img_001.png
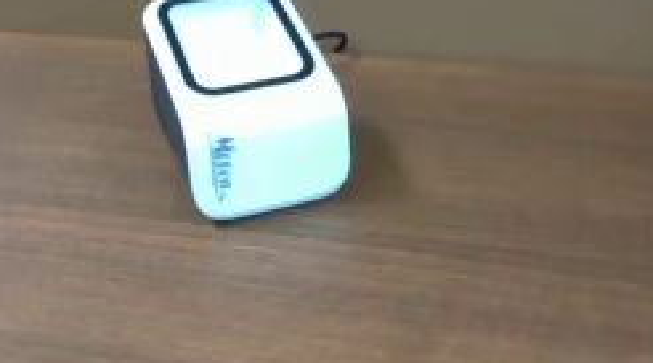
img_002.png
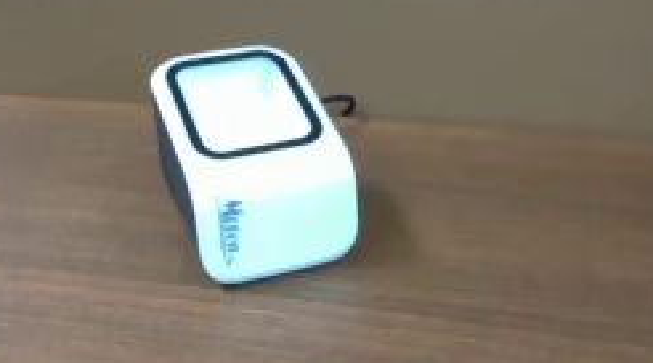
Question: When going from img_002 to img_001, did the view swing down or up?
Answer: Down.

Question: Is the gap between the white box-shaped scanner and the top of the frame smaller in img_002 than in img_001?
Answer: No.

